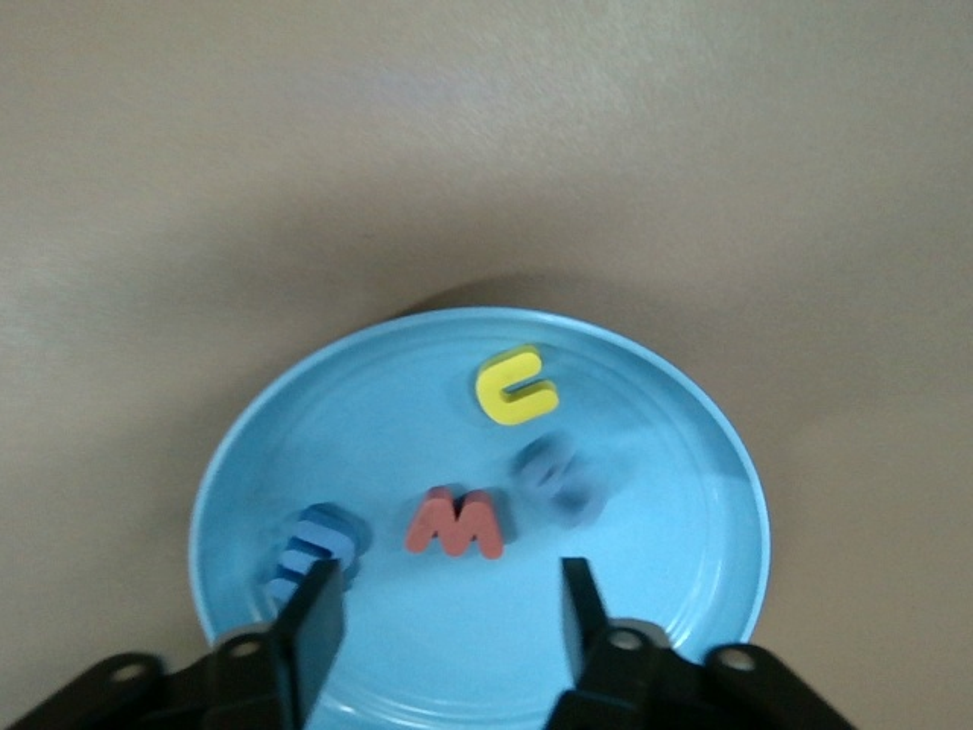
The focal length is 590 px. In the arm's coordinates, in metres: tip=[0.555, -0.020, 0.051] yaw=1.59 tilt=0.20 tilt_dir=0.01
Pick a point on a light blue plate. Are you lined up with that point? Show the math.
Light blue plate: at (453, 639)
Spot straight below the gripper: (458, 485)
Gap right in the picture ≈ -0.004 m
Gap up in the picture ≈ -0.069 m
Picture right, in the arm's axes = (cos(yaw), sin(yaw)) = (cos(1.59), sin(1.59)) = (-0.019, 1.000)
Picture up, in the arm's axes = (-sin(yaw), cos(yaw)) = (-1.000, -0.019)
Move = gap right * picture right + gap up * picture up = -0.004 * (-0.019, 1.000) + (-0.069) * (-1.000, -0.019) = (0.069, -0.003) m
Target = tip + move = (0.555, -0.020) + (0.069, -0.003) = (0.624, -0.023) m
Length of the move = sqrt(0.069^2 + (-0.003)^2) = 0.069 m
Lined up (within 0.02 m)? 0.069 >= 0.02, so no
